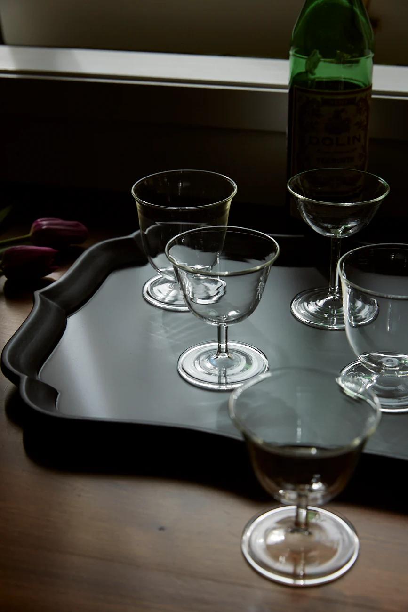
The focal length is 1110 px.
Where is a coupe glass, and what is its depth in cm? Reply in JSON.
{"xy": [302, 469], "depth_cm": 61.9}
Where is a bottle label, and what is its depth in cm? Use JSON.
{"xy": [329, 128], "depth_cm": 90.7}
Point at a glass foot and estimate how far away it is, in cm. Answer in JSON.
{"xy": [300, 546], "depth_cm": 65.7}
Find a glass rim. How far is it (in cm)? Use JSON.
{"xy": [273, 446], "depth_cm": 61.3}
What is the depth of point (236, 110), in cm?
105.2
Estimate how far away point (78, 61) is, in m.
1.129
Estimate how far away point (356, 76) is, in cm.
95.1
